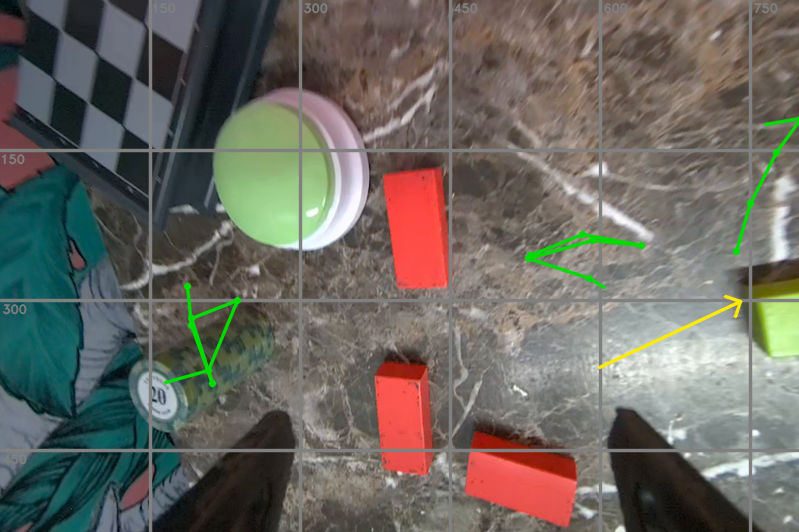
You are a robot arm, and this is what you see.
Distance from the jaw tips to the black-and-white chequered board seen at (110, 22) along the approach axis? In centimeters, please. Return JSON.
{"result_cm": 16.2}
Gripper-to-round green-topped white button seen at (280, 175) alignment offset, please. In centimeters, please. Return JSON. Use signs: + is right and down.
{"right_cm": -8.7, "down_cm": -1.8}
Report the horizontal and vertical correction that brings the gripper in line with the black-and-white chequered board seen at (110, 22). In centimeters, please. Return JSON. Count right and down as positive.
{"right_cm": -18.1, "down_cm": -8.4}
